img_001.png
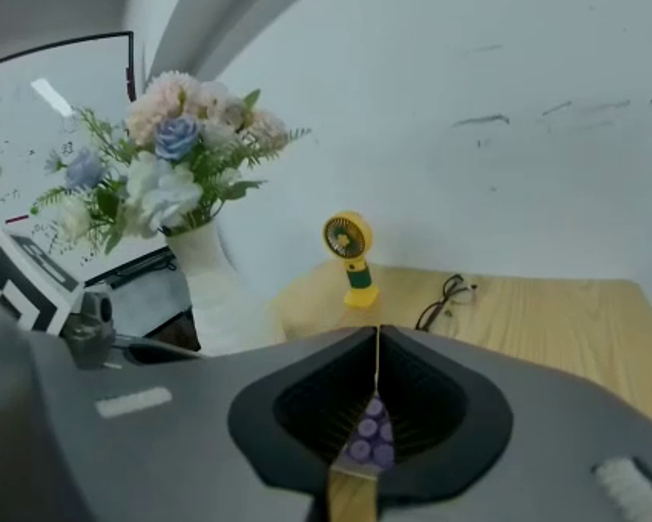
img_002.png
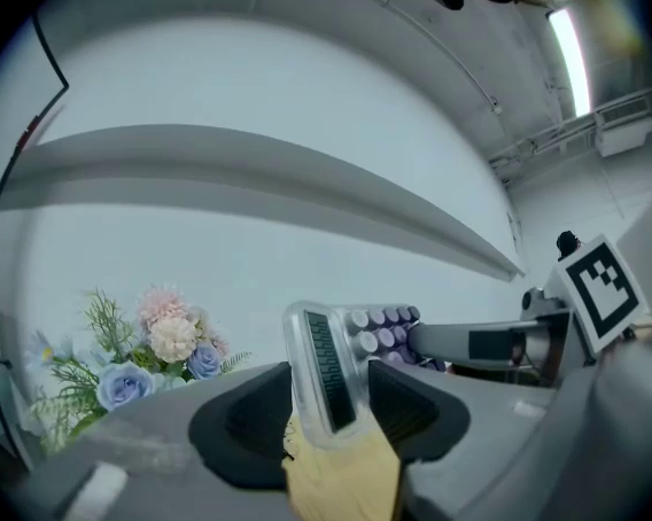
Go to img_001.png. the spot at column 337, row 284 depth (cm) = 44.6
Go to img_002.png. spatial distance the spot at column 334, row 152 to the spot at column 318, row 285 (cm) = 38.2
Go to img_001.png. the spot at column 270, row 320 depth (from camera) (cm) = 27.5
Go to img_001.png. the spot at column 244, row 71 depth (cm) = 46.8
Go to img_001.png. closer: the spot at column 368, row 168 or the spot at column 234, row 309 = spot at column 234, row 309
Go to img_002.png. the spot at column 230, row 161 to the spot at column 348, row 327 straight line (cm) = 53.9
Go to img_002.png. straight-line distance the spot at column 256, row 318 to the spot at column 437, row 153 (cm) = 115.4
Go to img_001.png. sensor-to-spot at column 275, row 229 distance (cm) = 64.8
